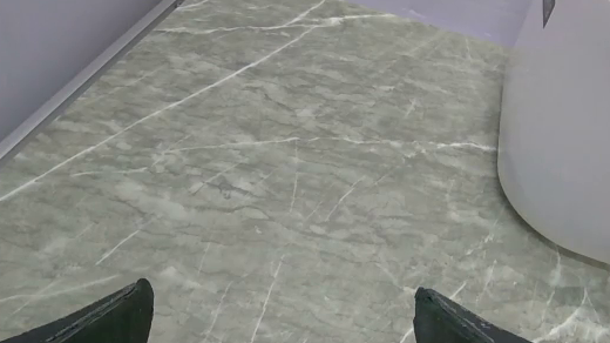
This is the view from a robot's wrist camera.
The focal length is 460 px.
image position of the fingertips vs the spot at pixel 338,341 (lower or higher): Higher.
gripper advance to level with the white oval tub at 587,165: 0.10 m.
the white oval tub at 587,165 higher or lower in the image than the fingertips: Higher.
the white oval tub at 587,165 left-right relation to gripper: Right.
